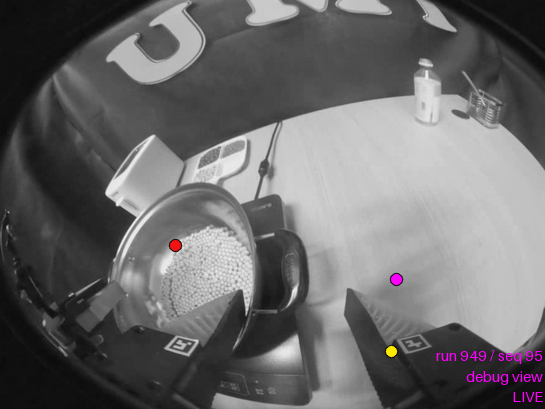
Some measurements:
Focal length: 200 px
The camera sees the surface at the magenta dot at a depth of 8 inches.
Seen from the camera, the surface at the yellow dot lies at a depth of 2 inches.
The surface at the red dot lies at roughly 11 inches from the camera.
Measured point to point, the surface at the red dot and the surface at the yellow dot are 12 inches apart.
